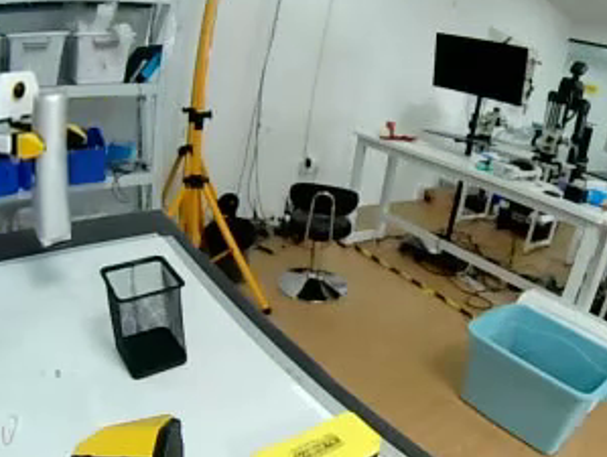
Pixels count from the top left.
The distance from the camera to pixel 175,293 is 0.42 metres.
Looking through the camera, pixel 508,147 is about 2.97 metres away.
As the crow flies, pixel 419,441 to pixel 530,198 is 1.10 metres.
